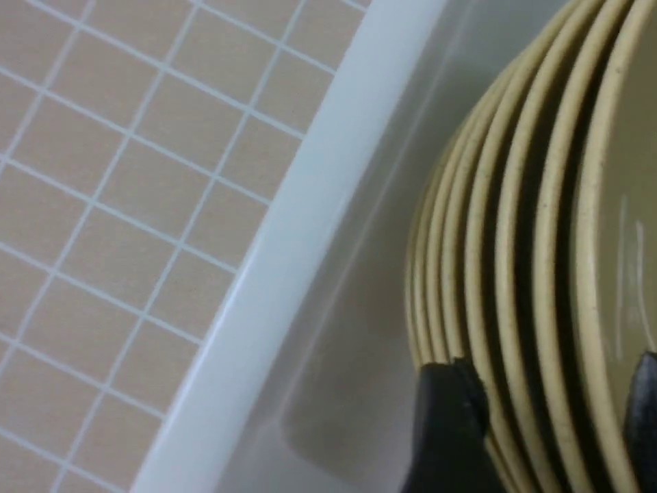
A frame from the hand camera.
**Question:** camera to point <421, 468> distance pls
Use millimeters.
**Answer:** ~86 mm

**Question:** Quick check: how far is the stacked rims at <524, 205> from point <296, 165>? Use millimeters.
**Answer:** ~76 mm

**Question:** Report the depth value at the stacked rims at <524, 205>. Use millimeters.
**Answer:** ~132 mm

